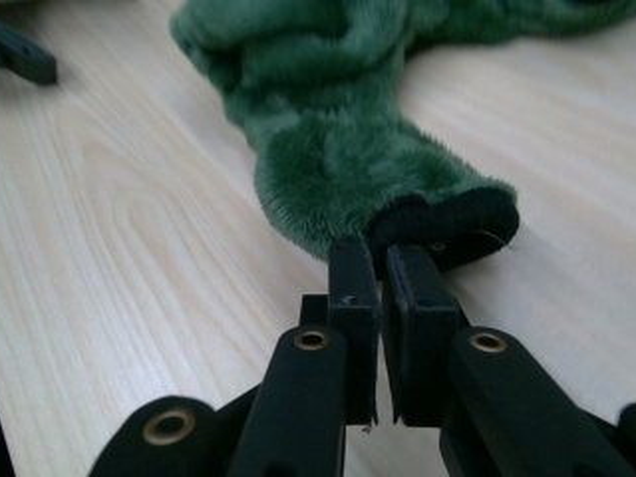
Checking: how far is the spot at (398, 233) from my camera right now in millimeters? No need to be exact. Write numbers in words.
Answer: ninety-eight millimetres
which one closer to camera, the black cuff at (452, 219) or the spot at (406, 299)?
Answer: the spot at (406, 299)
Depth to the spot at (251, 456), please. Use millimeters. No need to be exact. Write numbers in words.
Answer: forty-eight millimetres
